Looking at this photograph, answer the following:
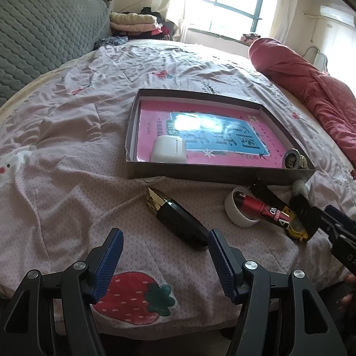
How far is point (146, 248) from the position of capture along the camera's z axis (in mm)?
151

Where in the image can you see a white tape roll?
[237, 213]

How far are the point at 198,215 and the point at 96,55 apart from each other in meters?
0.76

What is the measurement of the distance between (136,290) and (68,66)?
0.83m

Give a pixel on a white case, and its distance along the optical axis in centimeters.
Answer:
(168, 149), 20.9 centimeters

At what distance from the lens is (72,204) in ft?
0.52

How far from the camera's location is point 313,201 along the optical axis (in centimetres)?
22.2

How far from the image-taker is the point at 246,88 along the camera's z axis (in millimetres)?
549

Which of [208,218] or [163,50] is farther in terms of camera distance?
[163,50]

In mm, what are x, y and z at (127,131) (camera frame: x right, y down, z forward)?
(-64, -61, 211)

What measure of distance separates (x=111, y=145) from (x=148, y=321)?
227 millimetres

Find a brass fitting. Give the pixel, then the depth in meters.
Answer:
(293, 160), 0.238 meters

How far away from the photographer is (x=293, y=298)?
0.05 meters

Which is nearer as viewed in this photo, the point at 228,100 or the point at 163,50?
the point at 228,100

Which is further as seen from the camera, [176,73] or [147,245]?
[176,73]

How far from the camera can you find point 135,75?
450 millimetres

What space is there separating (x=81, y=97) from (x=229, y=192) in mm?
348

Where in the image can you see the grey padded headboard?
[3, 66]

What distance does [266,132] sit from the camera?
32.8 cm

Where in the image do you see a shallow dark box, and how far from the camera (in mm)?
(197, 174), 195 mm

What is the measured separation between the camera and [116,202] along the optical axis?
170 millimetres

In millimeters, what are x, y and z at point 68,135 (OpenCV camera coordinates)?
(-179, -73, 235)

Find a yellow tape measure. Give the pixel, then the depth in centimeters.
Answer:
(299, 230), 17.6 centimeters
